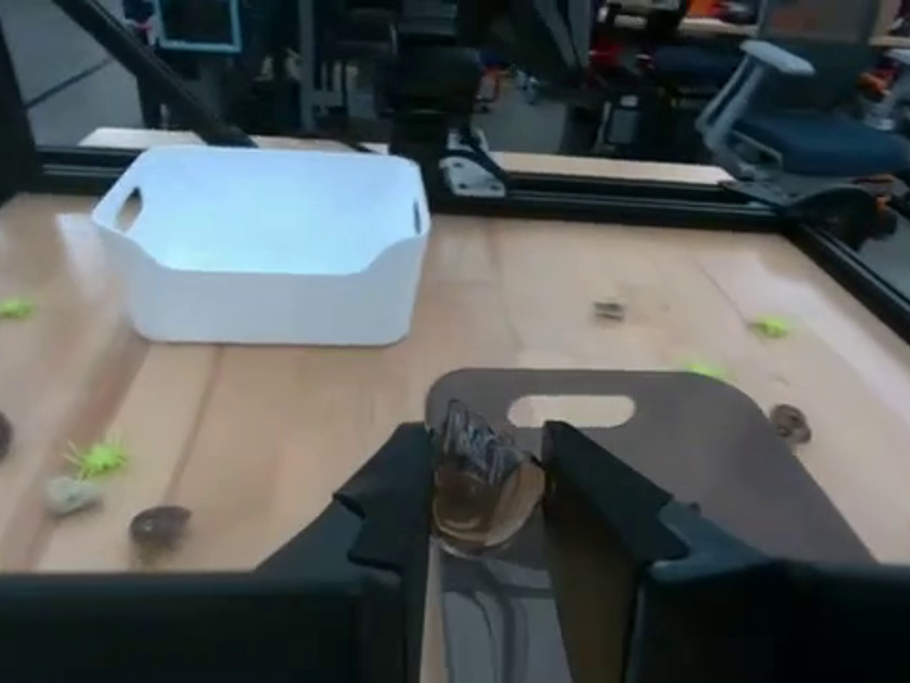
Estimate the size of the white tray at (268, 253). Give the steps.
Actual span ≈ 18.3 cm
Edges: (104, 241), (424, 251)
Span in pixels = √((424 - 104)² + (251 - 241)²) = 320 px
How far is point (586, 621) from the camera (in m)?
0.073
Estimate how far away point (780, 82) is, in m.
2.102
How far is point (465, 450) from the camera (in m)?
0.110
